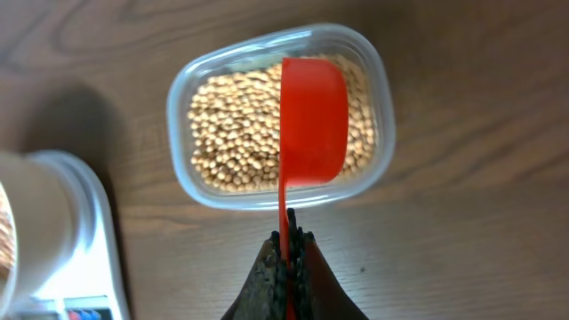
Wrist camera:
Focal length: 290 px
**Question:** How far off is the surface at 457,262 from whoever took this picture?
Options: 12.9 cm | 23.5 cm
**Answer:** 23.5 cm

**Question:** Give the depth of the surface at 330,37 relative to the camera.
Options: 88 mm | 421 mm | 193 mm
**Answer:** 193 mm

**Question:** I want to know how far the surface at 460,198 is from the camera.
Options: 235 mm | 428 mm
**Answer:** 235 mm

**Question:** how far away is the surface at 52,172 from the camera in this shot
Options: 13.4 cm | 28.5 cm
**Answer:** 28.5 cm

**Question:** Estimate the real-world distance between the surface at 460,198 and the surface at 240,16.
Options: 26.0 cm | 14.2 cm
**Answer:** 26.0 cm

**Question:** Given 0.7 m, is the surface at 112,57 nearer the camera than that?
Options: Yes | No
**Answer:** Yes

